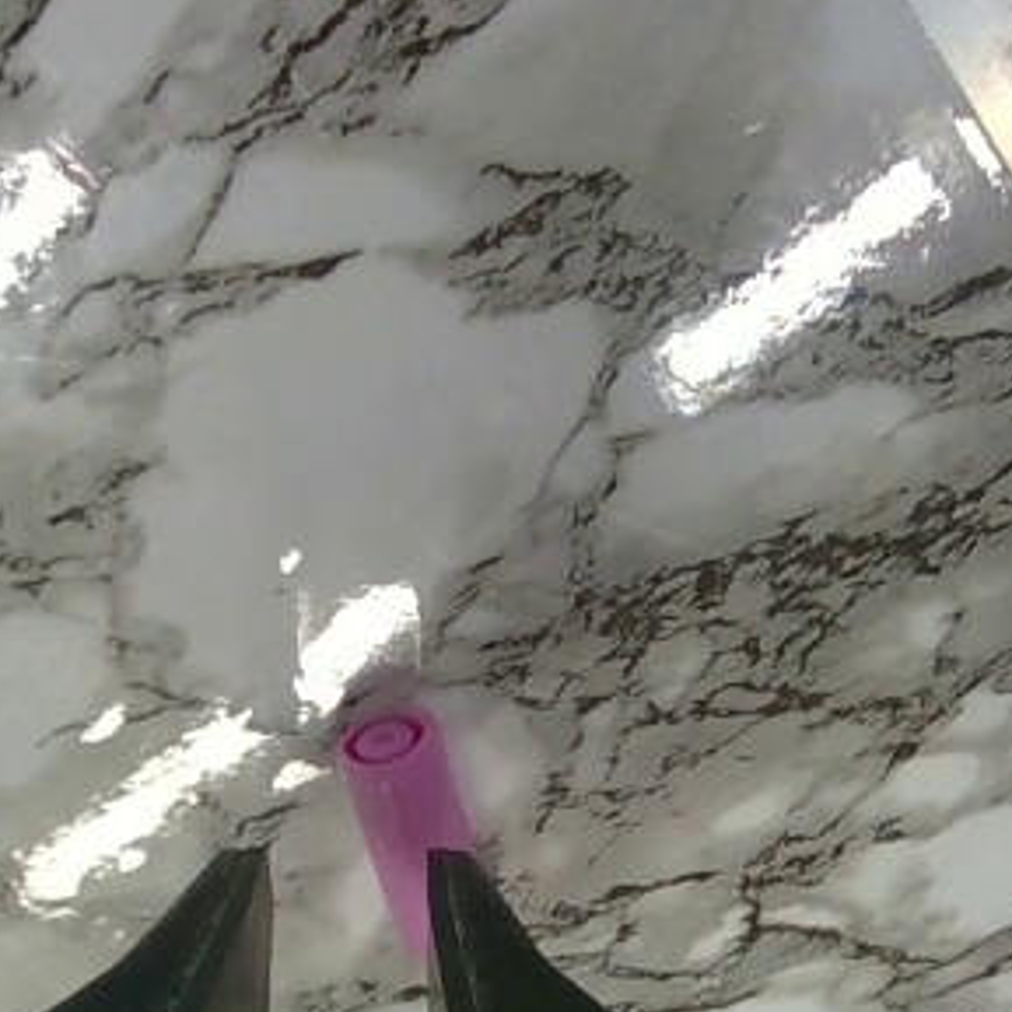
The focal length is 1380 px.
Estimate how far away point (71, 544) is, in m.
0.15
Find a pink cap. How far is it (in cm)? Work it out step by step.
Pixel: (397, 765)
Endpoints: (367, 846), (464, 815)
Span in pixels = sqrt((464 - 367)**2 + (846 - 815)**2) = 102 px
True span ~ 1.2 cm
Distance = focal length * true span / span in pixels = 1380 * 1.2 / 102 = 16.2 cm
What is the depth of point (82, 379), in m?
0.14
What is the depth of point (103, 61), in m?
0.12
